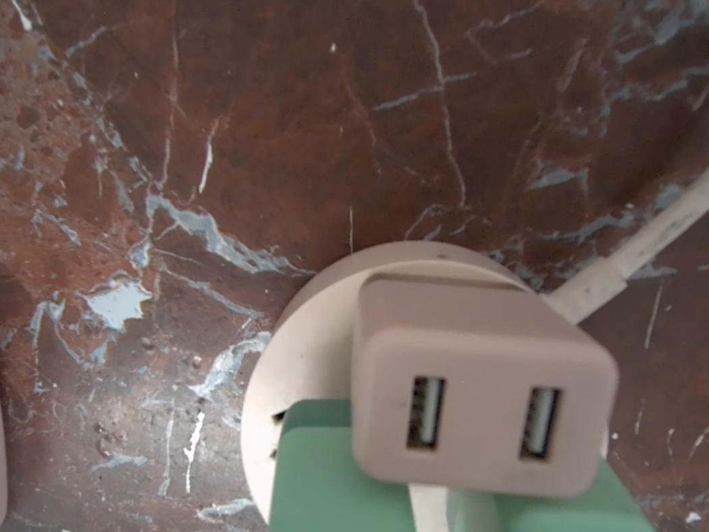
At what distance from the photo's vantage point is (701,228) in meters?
0.139

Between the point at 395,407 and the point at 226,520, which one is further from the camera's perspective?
the point at 226,520

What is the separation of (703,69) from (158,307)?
170 millimetres

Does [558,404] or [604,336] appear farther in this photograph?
[604,336]

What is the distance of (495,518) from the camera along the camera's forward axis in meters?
0.087

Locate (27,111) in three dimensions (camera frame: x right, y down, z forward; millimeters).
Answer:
(-99, -43, 138)

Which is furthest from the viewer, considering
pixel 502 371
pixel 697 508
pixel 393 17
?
pixel 697 508

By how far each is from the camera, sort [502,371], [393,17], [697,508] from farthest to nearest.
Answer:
[697,508], [393,17], [502,371]

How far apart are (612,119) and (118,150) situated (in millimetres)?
144

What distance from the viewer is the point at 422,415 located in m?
0.081

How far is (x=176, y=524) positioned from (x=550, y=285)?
15.6 centimetres

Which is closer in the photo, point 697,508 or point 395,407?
point 395,407

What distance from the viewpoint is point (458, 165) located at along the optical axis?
138 mm

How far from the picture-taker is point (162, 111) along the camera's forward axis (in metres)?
0.137

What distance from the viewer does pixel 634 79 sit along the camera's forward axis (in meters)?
0.133

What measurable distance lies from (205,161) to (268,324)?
0.051 metres

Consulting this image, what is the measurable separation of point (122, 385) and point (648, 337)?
0.571 ft

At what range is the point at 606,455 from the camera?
0.502 ft

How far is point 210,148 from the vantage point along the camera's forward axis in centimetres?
13.9

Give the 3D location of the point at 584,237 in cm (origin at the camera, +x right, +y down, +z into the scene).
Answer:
(6.8, -0.7, 14.1)

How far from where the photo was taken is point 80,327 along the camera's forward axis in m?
0.149

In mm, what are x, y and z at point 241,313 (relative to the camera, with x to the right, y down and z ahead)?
(-37, 15, 147)

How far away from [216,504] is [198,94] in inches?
5.20
